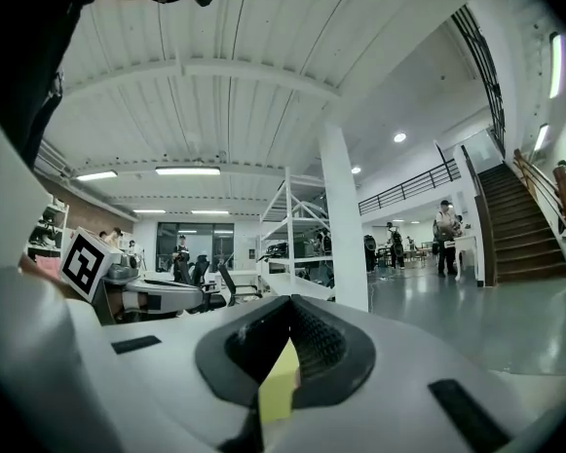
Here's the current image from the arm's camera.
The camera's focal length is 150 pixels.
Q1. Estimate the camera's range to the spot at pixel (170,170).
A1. ~2158mm.

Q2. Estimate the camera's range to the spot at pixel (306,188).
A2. ~1721mm.

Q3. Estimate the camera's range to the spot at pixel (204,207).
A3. ~4533mm.

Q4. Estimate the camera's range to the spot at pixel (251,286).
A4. ~2089mm.

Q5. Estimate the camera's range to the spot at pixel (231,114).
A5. ~1670mm.

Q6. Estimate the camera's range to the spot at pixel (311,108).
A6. ~1623mm.

